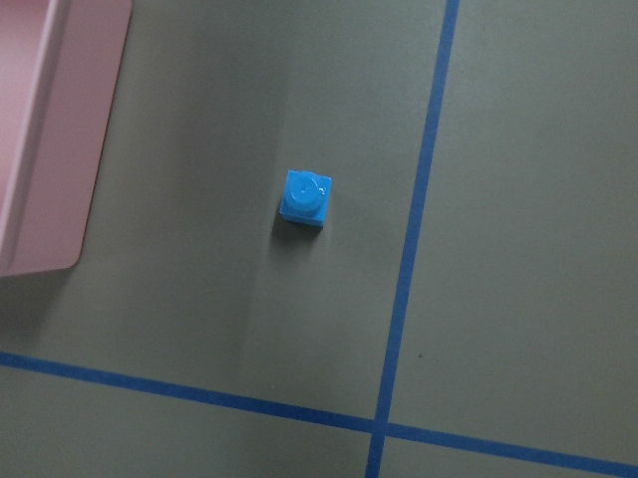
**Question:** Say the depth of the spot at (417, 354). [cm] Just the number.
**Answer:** 34.2

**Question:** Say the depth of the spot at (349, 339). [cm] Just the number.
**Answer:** 34.3

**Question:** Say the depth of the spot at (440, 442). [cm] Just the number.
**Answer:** 33.6

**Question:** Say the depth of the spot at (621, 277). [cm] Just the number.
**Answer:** 34.4

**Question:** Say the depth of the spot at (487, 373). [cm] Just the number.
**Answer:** 34.0

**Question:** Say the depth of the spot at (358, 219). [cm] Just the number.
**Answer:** 35.1

